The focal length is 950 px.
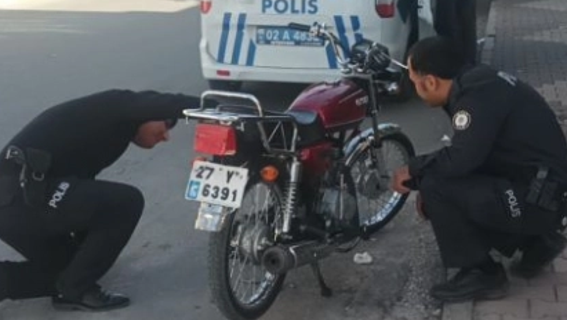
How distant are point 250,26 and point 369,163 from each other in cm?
323

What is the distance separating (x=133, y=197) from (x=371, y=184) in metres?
1.39

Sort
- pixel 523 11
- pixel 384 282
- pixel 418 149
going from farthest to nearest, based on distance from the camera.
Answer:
pixel 523 11 → pixel 418 149 → pixel 384 282

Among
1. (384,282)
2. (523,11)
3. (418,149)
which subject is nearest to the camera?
(384,282)

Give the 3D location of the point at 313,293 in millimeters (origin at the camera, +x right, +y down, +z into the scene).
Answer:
(149, 652, 4669)

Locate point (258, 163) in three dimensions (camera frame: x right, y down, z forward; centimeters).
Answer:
(-11, 1, 411)

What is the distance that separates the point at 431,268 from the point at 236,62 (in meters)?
3.68

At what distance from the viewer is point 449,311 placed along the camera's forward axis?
428cm

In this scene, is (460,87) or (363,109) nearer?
(460,87)

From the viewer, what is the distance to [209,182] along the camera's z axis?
3908mm

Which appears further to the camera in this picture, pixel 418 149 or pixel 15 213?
pixel 418 149

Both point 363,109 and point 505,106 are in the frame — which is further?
point 363,109

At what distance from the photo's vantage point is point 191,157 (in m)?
7.06

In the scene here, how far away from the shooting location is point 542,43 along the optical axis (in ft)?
38.6

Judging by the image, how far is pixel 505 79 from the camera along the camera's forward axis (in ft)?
13.7

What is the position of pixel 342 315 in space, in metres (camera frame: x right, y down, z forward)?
(0.28, 0.72, 4.44)

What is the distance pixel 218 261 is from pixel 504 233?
52.2 inches

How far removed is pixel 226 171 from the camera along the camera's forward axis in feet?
12.8

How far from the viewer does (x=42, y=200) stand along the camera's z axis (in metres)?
4.13

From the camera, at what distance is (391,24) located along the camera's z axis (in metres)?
7.92

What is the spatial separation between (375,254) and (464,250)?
95 cm

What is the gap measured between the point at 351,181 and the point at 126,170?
2435mm

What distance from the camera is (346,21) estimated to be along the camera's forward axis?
780 centimetres
